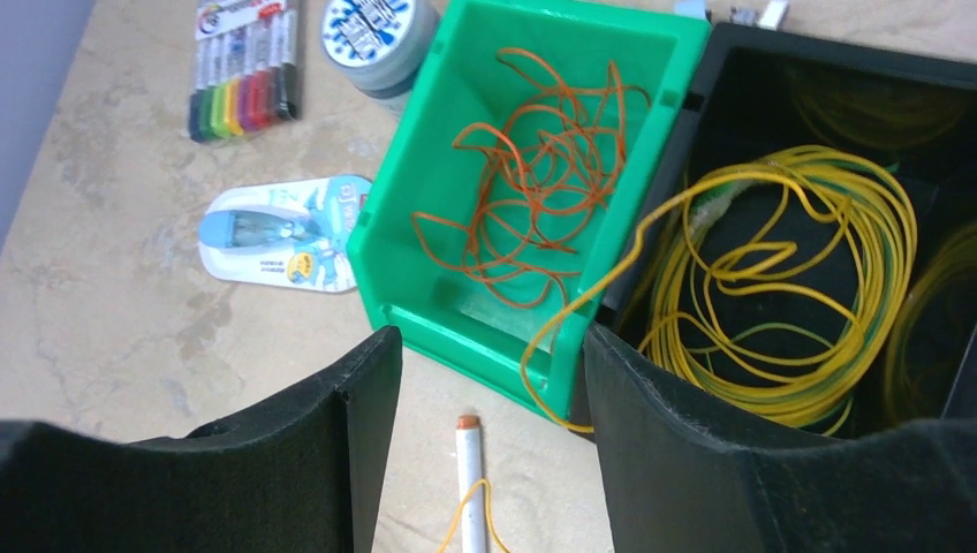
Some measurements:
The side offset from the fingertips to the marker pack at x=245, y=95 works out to 0.19m to the left.
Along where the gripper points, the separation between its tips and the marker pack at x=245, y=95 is 0.26m.
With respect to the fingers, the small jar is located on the left.
